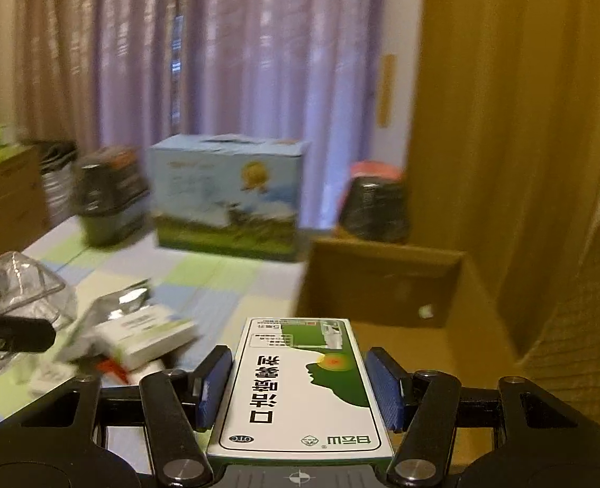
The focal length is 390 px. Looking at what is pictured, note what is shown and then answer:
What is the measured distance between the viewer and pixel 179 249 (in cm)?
74.9

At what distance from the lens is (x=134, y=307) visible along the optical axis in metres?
0.53

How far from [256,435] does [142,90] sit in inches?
69.90

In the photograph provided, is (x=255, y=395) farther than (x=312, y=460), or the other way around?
(x=255, y=395)

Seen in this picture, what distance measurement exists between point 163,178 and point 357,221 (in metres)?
0.35

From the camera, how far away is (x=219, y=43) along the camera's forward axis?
1471 millimetres

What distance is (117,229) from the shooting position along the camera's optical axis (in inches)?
29.10

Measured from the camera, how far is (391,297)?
1.808 feet

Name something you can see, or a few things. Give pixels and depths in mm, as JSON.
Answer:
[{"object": "open cardboard box", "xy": [385, 286], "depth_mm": 545}, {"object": "stiff green-and-white medicine box", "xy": [300, 387], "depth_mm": 109}]

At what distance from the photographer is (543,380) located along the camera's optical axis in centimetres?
77.9

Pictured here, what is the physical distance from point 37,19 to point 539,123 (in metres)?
2.18

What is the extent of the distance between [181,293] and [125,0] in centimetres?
150.9

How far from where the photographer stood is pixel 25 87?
5.238ft

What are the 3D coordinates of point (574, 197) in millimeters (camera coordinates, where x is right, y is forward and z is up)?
(655, 778, 117)

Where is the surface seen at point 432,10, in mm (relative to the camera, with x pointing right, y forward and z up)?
(262, 659, 464)

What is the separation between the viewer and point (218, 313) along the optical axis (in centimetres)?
58.2

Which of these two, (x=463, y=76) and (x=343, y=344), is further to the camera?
(x=463, y=76)
